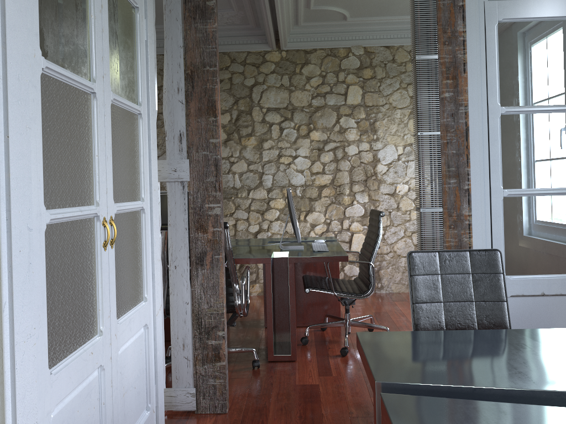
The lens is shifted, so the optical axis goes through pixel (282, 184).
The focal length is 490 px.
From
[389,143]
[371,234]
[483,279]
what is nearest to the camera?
[483,279]

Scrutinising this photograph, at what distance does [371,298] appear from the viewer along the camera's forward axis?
5257 mm

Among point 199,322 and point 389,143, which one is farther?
point 389,143

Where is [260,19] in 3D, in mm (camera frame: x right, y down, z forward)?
(-231, -1715, 5060)

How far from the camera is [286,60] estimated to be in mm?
5547

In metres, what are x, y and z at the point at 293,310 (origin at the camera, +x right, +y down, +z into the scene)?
(0.08, 0.88, 3.43)

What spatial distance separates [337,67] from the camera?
552 cm

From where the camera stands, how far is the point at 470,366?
4.95 feet

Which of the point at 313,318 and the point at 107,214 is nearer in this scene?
the point at 107,214

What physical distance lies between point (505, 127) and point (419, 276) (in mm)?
960

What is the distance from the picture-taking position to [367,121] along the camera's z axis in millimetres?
5514

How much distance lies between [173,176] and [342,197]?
10.2 feet

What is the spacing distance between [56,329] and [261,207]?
4154 millimetres

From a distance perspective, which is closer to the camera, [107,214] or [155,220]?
[107,214]

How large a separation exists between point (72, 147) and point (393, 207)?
14.4 ft

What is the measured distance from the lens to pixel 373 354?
5.40 ft

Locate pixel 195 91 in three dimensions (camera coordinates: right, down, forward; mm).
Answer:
(-479, -508, 2678)

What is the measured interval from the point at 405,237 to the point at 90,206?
4357 millimetres

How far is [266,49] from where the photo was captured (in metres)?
5.54

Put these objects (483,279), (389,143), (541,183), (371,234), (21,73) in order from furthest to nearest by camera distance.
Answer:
(389,143) > (371,234) > (541,183) > (483,279) > (21,73)

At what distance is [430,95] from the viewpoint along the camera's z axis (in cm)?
254

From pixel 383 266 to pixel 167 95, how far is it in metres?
3.61

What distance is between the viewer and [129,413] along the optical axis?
1983 mm
